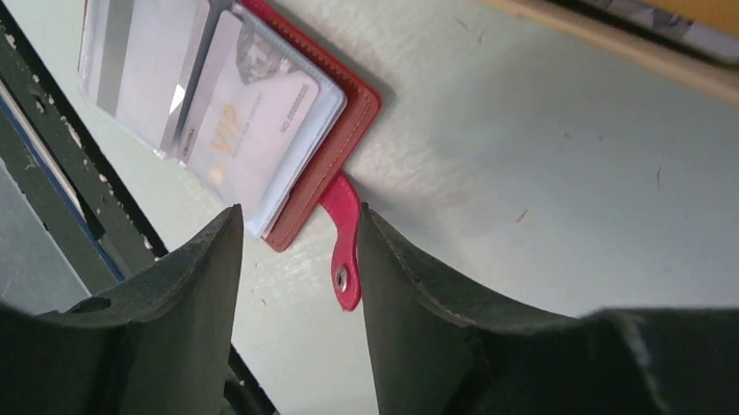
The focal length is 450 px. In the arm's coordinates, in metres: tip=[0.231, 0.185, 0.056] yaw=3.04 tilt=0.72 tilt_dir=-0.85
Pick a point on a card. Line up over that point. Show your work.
Card: pixel (703, 37)
Going straight down, the gripper lands at: (361, 165)
Error right in the image ≈ 0.090 m
Error up in the image ≈ 0.063 m
Image right, in the arm's axes = (cos(yaw), sin(yaw)) = (cos(3.04), sin(3.04)) = (-0.995, 0.101)
Image up, in the arm's axes = (-sin(yaw), cos(yaw)) = (-0.101, -0.995)
Move = error right · image right + error up · image up = 0.090 · (-0.995, 0.101) + 0.063 · (-0.101, -0.995) = (-0.096, -0.054) m
Goal = tip + move = (0.231, 0.185) + (-0.096, -0.054) = (0.135, 0.131) m
Distance to move = √((-0.096)² + (-0.054)²) = 0.110 m
Lined up already (within 0.02 m)? 0.110 ≥ 0.02, so no
